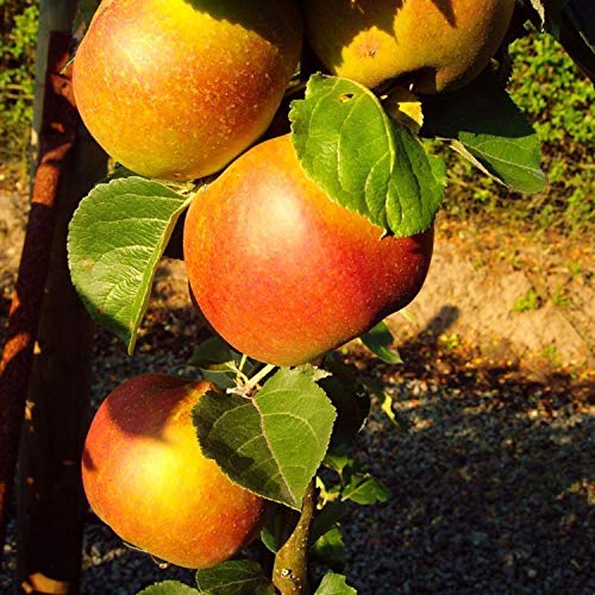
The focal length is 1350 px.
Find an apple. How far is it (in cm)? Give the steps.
Position in the image: (293, 261)
Opposite edges: (188, 215), (402, 306)
Apparent size = √((402 - 188)² + (306 - 215)²) = 233 px
True size ≈ 7.1 cm
Depth = focal length · true size / apparent size = 1350 · 7.1 / 233 = 41.1 cm
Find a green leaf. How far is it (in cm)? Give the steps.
Position in the image: (120, 250)
Opposite edges: (105, 326), (136, 177)
Apparent size = √((136 - 105)² + (326 - 177)²) = 152 px
True size ≈ 5.1 cm
Depth = focal length · true size / apparent size = 1350 · 5.1 / 152 = 45.3 cm
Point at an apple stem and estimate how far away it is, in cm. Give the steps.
Position in the image: (252, 382)
Opposite edges: (227, 392), (274, 365)
Apparent size = √((274 - 227)² + (392 - 365)²) = 54 px
True size ≈ 1.9 cm
Depth = focal length · true size / apparent size = 1350 · 1.9 / 54 = 47.5 cm
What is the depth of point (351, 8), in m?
0.397
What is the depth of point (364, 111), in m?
0.397
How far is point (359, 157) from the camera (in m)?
0.388
